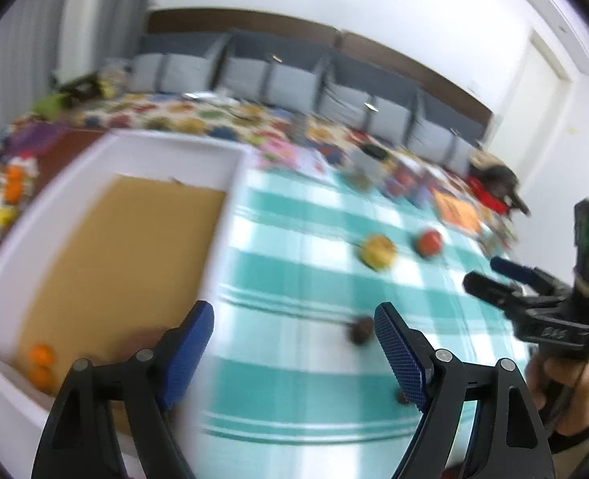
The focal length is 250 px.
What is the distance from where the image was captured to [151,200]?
405mm

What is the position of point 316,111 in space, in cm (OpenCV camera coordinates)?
(12.4, -72.8, 127.3)

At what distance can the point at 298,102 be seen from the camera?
120.0cm

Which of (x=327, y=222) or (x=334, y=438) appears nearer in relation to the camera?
(x=334, y=438)

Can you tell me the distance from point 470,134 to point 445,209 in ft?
3.65

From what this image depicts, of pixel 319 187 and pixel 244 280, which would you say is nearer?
pixel 244 280

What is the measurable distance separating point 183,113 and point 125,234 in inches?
32.96

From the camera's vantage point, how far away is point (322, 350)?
308 millimetres

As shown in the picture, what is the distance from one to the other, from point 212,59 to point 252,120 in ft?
1.86

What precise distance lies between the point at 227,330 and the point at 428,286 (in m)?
0.39

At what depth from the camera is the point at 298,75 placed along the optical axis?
111.3 cm

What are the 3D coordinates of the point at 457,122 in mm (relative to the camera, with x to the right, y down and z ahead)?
(1066, -765, 1223)

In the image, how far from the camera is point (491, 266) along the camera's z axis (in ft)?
0.70

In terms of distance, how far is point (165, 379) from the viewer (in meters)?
0.06

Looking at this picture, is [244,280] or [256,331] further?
[244,280]

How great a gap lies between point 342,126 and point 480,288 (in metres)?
1.32

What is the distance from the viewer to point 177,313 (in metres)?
0.28

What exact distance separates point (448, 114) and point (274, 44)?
1.14 meters

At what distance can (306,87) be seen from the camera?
3.802 feet

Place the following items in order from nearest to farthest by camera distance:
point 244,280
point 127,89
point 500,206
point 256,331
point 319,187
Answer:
point 256,331
point 244,280
point 319,187
point 127,89
point 500,206

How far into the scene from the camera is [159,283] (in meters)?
0.30

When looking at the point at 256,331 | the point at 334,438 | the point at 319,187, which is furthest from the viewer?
the point at 319,187

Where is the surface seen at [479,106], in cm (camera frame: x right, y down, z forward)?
(137.0, -97.6, 124.0)
